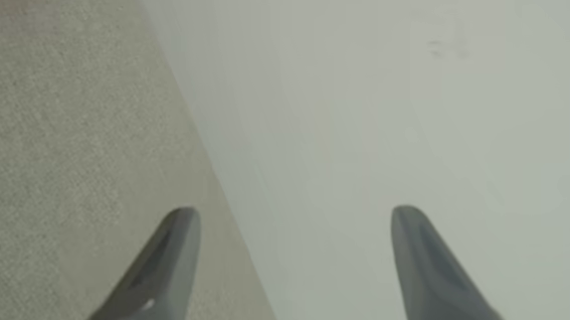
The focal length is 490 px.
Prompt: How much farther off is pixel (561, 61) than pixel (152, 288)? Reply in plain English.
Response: Approximately 48.6 cm.

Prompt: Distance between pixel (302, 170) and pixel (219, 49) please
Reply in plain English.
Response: Around 18.6 cm.

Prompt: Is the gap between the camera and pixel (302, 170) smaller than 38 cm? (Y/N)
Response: N.

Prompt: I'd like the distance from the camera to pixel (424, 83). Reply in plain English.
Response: Approximately 59.3 cm.

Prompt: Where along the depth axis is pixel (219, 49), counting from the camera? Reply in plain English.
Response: The camera is 60.2 cm from pixel (219, 49).

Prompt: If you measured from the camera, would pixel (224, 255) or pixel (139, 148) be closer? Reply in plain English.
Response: Pixel (139, 148), it seems.

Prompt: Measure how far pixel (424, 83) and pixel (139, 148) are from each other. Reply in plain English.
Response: My estimate is 39.0 cm.

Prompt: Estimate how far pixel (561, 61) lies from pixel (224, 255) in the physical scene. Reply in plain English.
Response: Best guess: 46.0 cm.

